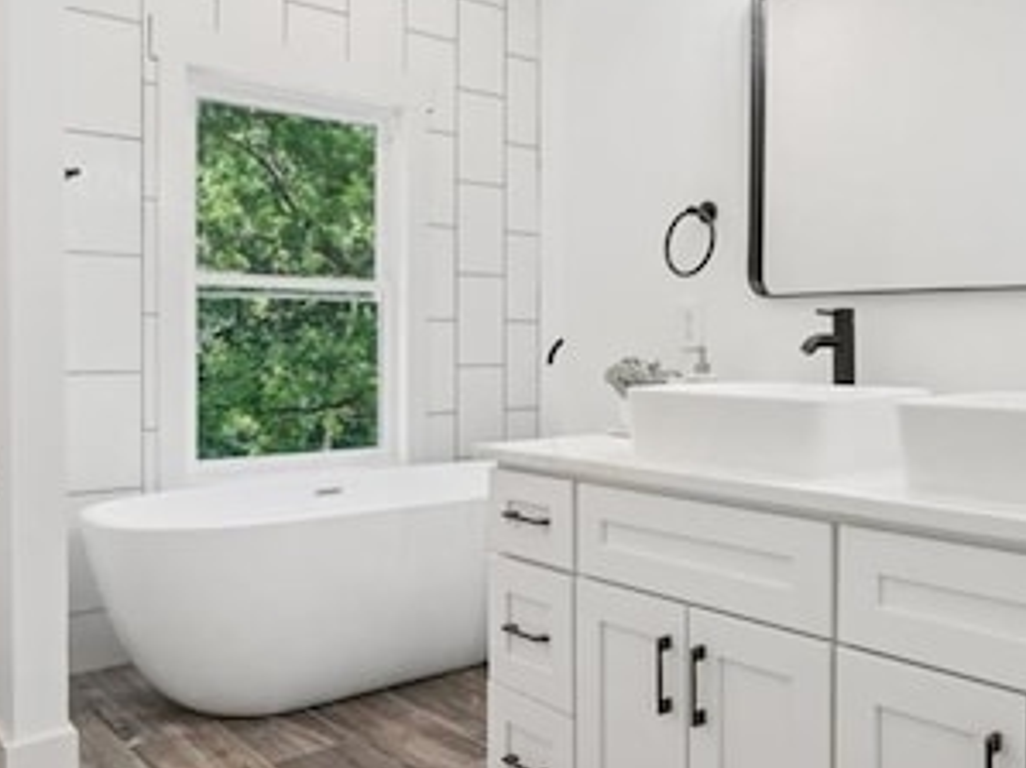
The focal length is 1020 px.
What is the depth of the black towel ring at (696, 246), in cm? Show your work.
Edge pixels: (691, 203), (691, 278)
True size ≈ 18.1 cm
Apparent size = 278 − 203 = 75 px
Distance = focal length × true size / apparent size = 1020 × 18.1 / 75 = 246.2 cm
